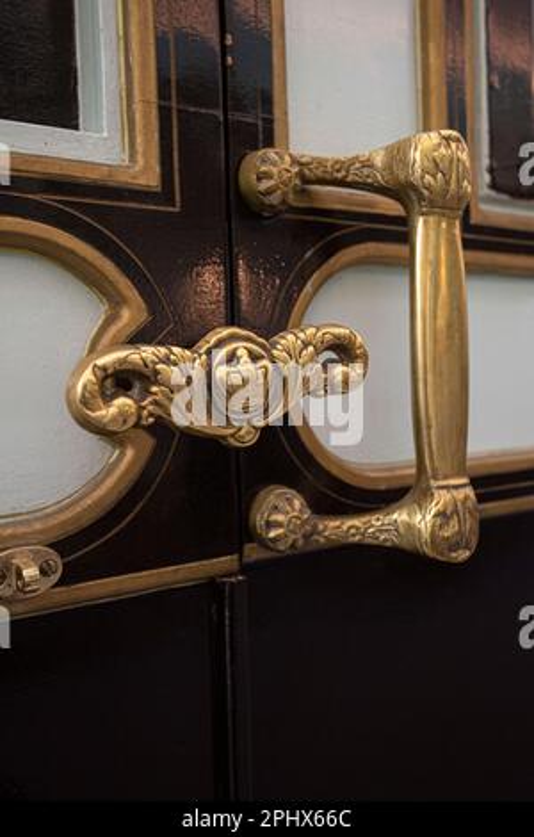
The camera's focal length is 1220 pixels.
[request] Is it the case that the point at (11,317) is closer to the camera than the point at (451,649)? Answer yes or no.
[reply] yes
[request] Please compute the straight-line distance between the curved brass handle grip @ (433,344) and the point at (11,317). (in cm)
[reply] 19.0 centimeters
[request] need distance the point at (451,649) to the point at (100,66)
(in cm)
[reply] 34.1 centimeters
